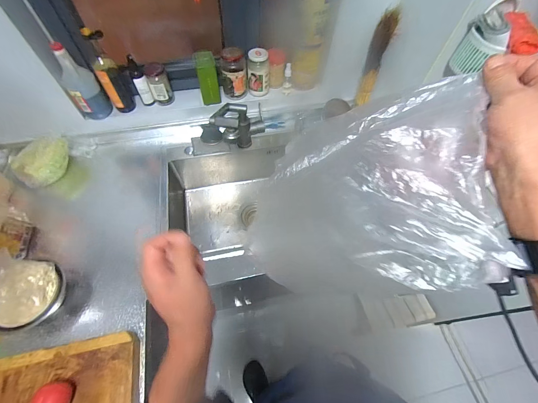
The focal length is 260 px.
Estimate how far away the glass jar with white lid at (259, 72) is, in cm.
88.0
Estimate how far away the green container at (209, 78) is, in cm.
85.3
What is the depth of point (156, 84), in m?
0.827
